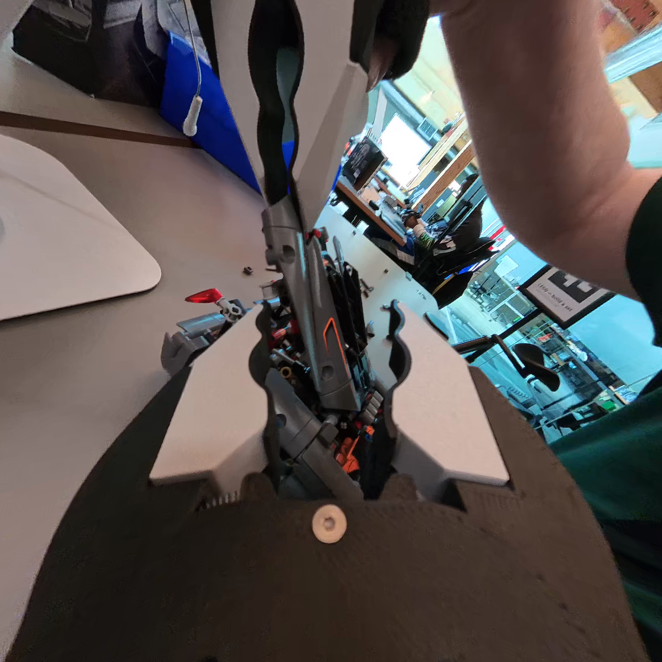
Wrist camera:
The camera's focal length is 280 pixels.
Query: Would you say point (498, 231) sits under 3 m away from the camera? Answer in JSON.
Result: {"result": false}
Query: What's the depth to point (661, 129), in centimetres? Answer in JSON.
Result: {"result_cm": 280.9}
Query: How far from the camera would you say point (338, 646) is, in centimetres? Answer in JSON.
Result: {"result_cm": 3.7}
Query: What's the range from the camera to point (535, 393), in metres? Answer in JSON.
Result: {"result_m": 3.605}
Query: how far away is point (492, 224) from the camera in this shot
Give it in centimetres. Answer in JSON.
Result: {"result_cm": 485.8}
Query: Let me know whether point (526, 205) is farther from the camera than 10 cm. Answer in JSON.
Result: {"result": true}
